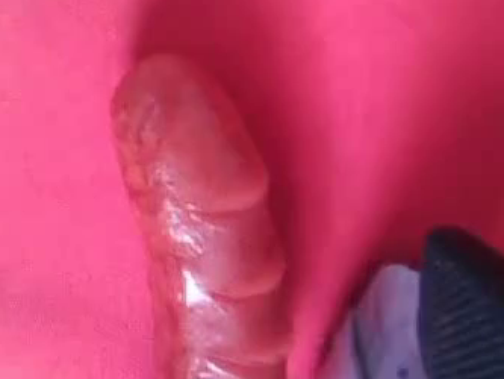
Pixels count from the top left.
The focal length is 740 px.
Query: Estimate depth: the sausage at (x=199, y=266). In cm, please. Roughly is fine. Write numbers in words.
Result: fourteen centimetres
